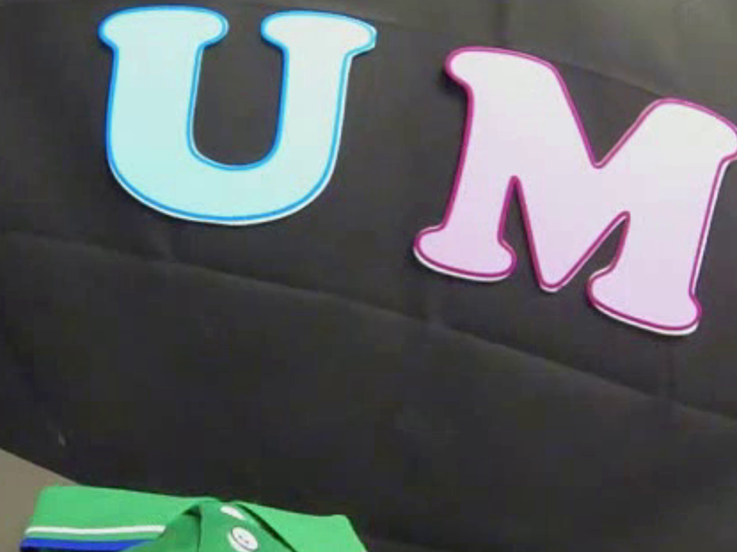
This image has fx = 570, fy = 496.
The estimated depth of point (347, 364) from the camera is 683 mm.
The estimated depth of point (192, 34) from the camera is 605 mm.
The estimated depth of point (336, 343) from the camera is 678 mm.
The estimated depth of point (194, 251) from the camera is 665 mm.
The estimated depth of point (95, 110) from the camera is 632 mm.
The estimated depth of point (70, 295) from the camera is 689 mm.
